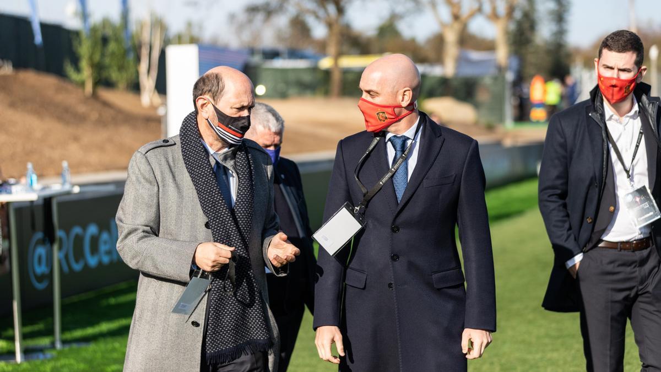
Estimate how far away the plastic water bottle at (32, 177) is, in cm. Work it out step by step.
Edges: (31, 162), (31, 189)
Physical size ≈ 19.5 cm
Size in pixels = 189 - 162 = 27 px
Focal length ≈ 910 px
Distance = focal length * physical size / size in pixels = 910 * 19.5 / 27 = 657.2 cm
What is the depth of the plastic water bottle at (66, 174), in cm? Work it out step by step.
Edges: (65, 160), (67, 187)
Physical size ≈ 21.4 cm
Size in pixels = sqrt((67 - 65)^2 + (187 - 160)^2) = 27 px
Distance = focal length * physical size / size in pixels = 910 * 21.4 / 27 = 721.3 cm
